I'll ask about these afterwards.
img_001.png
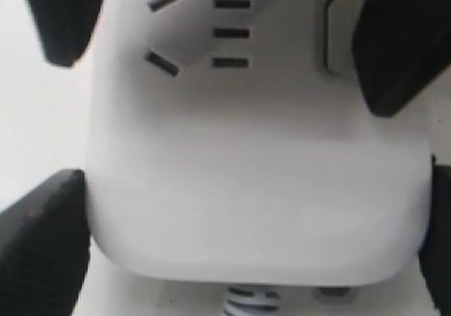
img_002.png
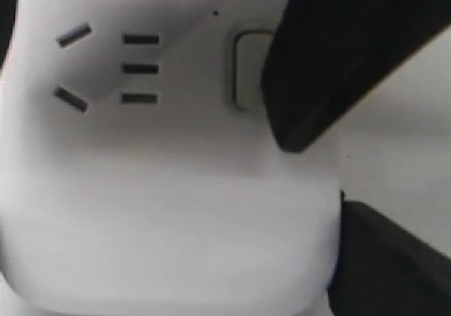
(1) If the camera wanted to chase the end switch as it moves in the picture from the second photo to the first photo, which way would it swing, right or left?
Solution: Right
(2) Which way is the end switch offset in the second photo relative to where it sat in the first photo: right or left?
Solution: Left
